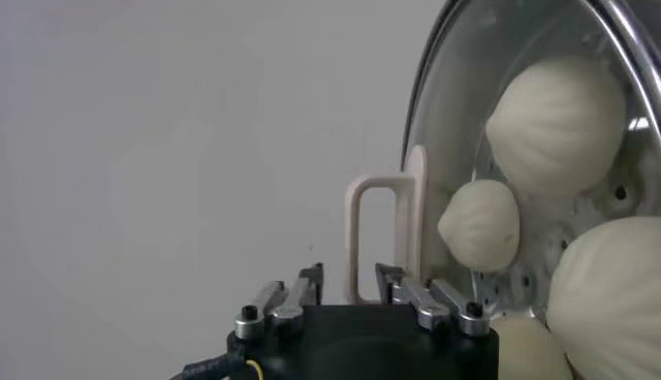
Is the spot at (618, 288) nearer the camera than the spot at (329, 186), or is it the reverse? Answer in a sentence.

The spot at (618, 288) is closer.

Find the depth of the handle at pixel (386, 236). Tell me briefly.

Somewhere near 52.5 centimeters.

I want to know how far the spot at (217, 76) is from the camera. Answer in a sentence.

That's 50.2 centimeters.

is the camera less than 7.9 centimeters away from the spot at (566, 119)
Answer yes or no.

no

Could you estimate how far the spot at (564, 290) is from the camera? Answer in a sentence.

I'd estimate 14.2 centimeters.

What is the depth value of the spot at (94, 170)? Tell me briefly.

About 51.9 centimeters.

